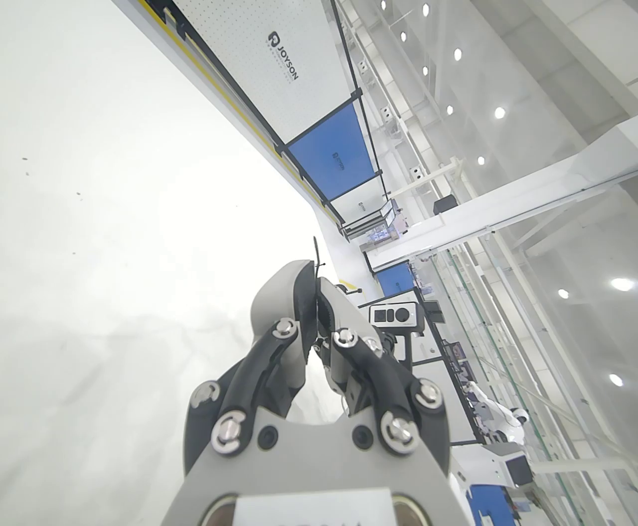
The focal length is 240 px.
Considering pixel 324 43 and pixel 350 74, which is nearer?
pixel 324 43

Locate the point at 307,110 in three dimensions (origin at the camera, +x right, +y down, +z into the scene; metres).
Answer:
(-0.101, -1.671, 2.220)

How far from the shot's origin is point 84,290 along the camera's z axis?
0.150 metres

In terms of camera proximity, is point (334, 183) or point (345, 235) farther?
point (345, 235)

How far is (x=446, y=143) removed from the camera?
17.018 ft

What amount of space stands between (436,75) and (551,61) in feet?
8.132

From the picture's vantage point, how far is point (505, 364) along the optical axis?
4.651 meters

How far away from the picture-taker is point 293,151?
2.607 metres

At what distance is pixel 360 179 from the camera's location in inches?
124.61

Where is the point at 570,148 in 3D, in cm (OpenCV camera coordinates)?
(361.3, -186.3, 310.0)

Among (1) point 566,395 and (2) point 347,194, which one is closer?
(2) point 347,194

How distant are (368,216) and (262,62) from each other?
8.476ft

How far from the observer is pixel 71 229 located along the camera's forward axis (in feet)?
0.511

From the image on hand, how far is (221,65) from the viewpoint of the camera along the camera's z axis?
5.857 ft

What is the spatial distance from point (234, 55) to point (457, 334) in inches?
234.67

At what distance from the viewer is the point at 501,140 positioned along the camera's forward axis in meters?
4.055

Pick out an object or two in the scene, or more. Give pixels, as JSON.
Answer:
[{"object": "strap", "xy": [317, 252]}]

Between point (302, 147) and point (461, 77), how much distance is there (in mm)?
4259
